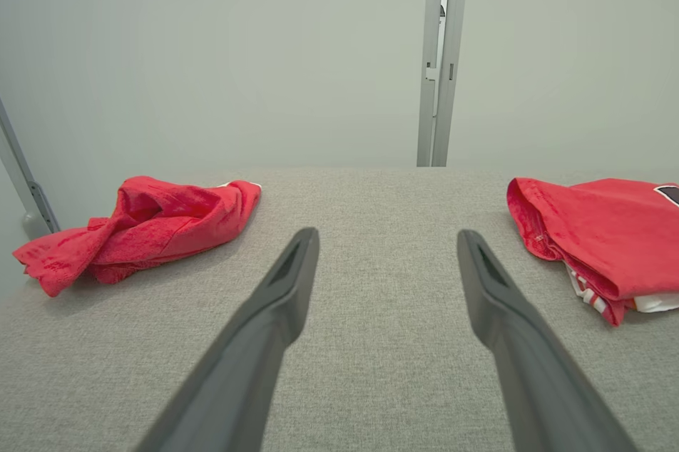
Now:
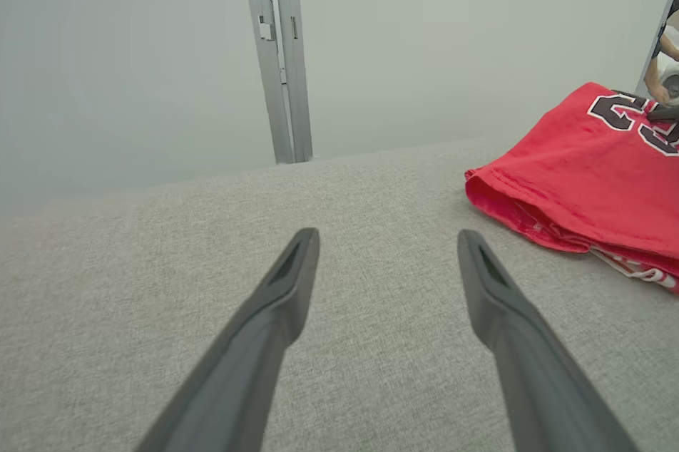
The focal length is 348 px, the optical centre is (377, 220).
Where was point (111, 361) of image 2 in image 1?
[354, 236]
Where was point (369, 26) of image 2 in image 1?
[511, 74]
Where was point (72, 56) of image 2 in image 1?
[299, 82]
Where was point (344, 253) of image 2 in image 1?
[480, 215]
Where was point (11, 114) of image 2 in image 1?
[253, 115]
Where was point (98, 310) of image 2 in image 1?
[342, 216]
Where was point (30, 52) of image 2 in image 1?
[276, 76]
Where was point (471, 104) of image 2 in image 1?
[595, 145]
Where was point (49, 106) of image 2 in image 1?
[277, 113]
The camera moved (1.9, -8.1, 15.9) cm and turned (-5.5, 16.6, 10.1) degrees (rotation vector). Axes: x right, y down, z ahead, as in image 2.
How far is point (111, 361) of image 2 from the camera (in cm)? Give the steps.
Match in image 1: (354, 236)
Lens distortion: too large to triangulate
Depth ≈ 18.4 cm
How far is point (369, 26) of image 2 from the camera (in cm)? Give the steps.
Match in image 1: (511, 74)
Lens distortion: small
With the camera's turn undone = (511, 74) rotated by (5.5, -16.6, -10.1) degrees = (378, 30)
Parallax in x = 378 − 369 = 9 px, too small to triangulate
Depth ≈ 64.5 cm
